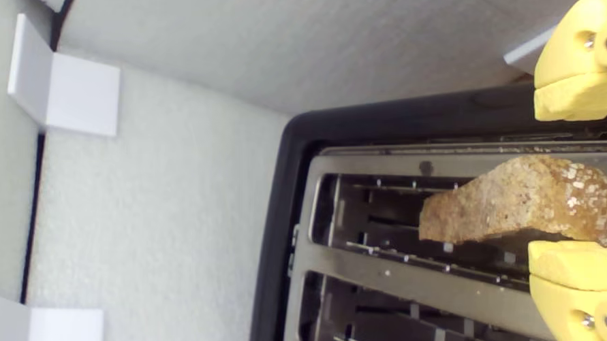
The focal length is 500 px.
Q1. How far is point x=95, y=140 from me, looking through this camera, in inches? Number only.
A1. 18.1

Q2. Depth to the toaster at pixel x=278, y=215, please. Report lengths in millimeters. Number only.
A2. 420

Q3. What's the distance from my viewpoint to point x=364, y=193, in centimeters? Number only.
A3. 40.6

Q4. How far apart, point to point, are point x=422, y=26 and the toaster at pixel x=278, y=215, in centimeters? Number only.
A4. 23.3

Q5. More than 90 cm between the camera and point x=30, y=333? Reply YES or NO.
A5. NO

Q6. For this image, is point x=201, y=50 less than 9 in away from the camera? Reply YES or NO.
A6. NO

